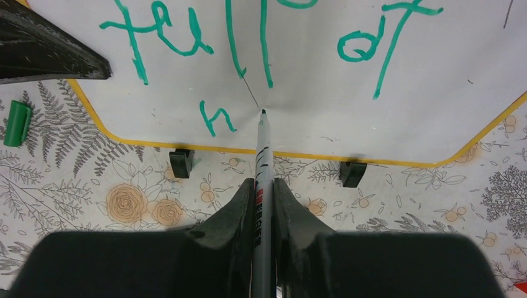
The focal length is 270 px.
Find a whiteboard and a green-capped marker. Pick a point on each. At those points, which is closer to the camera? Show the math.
Whiteboard: pixel (396, 74), depth ≈ 16.7 cm
Green-capped marker: pixel (18, 120), depth ≈ 24.3 cm
Compare the depths: 16.7 < 24.3
Closer to the camera: whiteboard
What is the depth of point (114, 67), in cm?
16.8
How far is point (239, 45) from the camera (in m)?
0.153
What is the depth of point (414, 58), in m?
0.157
